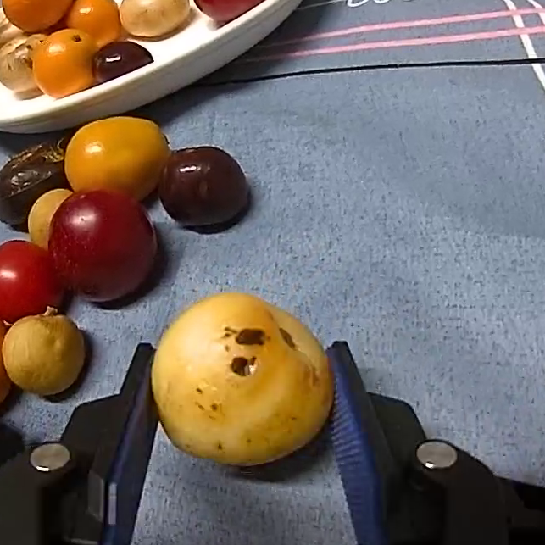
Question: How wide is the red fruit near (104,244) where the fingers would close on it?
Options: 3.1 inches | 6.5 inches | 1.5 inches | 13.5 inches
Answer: 1.5 inches

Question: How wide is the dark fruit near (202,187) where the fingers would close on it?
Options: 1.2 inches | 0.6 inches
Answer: 1.2 inches

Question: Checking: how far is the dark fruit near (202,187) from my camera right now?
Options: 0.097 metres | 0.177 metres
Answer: 0.177 metres

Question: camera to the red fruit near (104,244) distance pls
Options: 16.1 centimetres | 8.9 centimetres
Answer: 16.1 centimetres

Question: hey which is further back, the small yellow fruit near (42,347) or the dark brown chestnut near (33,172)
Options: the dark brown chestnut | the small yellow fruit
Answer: the dark brown chestnut

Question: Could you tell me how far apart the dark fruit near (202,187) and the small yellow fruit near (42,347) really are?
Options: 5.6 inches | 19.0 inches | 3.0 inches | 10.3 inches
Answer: 3.0 inches

